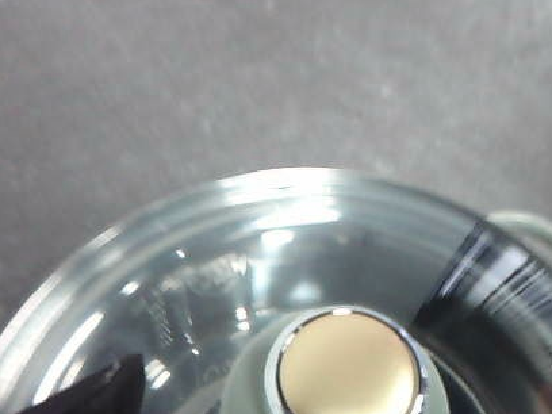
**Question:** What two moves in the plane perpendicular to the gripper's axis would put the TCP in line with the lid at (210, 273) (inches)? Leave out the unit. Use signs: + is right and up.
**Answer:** [-2.6, -1.5]

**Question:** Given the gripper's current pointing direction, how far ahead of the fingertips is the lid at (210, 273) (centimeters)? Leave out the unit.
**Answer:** 14.1

